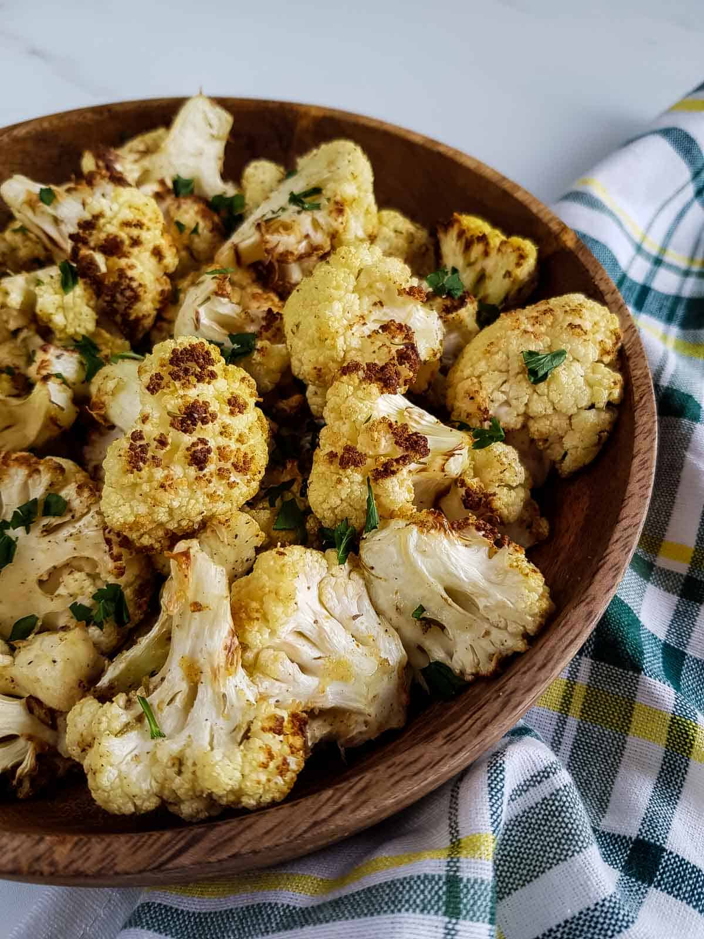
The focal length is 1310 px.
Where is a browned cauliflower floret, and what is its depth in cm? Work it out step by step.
Pixel: (185, 445)
Opposite edges: (145, 547), (219, 351)
Size in the image = √((219 - 145)² + (547 - 351)²) = 210 px
True size ≈ 4.9 cm
Distance = focal length × true size / size in the image = 1310 × 4.9 / 210 = 30.6 cm
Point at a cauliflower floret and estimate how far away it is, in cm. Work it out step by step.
Pixel: (190, 718)
Opposite edges: (170, 810), (224, 571)
Size in the image = √((224 - 170)² + (810 - 571)²) = 245 px
True size ≈ 5.4 cm
Distance = focal length × true size / size in the image = 1310 × 5.4 / 245 = 28.9 cm
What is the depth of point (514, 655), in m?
0.307
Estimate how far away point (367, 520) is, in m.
0.314
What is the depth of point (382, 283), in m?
0.331
